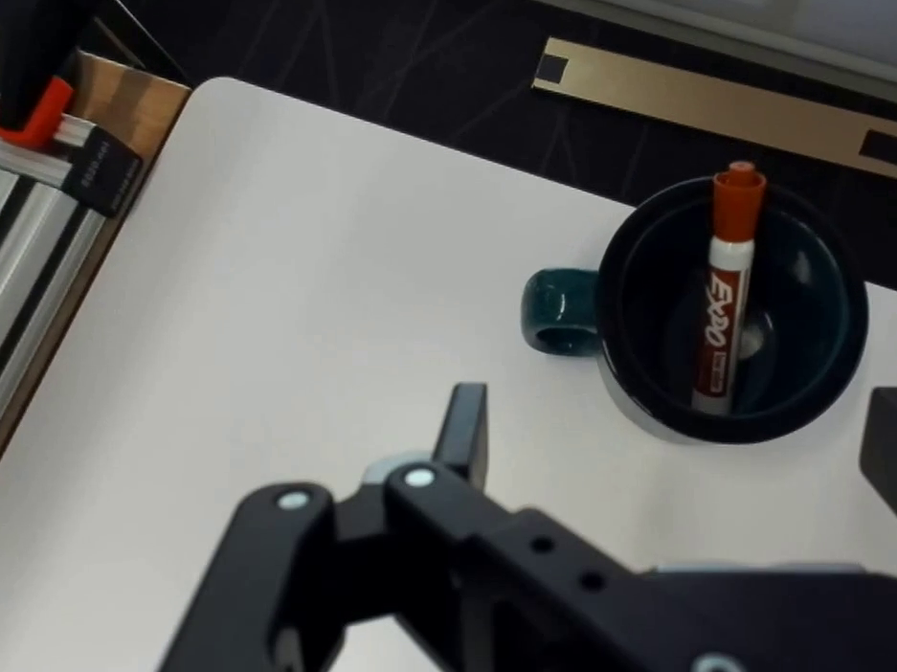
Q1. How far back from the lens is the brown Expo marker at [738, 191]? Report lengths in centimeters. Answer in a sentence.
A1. In this image, the depth of the brown Expo marker at [738, 191] is roughly 25.6 centimeters.

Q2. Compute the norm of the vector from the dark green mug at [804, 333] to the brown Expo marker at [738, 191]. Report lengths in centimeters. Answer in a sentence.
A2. The distance separating the dark green mug at [804, 333] and the brown Expo marker at [738, 191] is roughly 6.8 centimeters.

